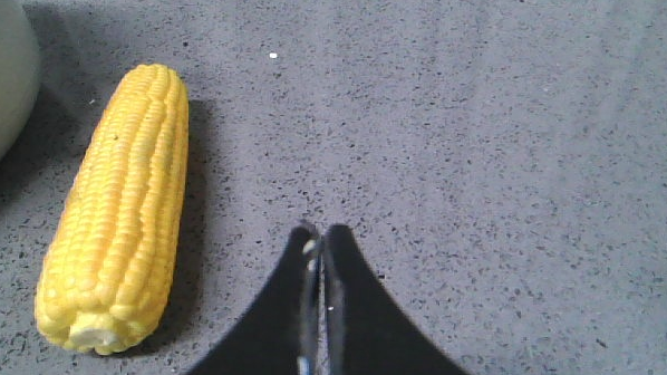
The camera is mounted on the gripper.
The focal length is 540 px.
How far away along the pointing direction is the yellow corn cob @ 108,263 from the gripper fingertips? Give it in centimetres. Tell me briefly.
About 7.3 centimetres, forward only.
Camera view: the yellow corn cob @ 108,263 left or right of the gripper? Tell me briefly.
Easy: left.
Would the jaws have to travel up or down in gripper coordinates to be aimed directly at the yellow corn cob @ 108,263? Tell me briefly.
Move the gripper down.
